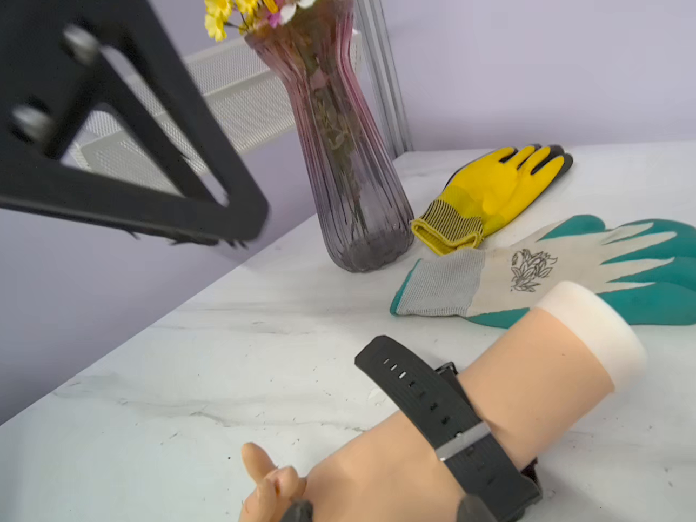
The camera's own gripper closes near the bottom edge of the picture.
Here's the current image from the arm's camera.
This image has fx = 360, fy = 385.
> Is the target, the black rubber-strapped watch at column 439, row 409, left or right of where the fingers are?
Right.
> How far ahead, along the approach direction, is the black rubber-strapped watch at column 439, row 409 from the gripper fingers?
5.3 centimetres.
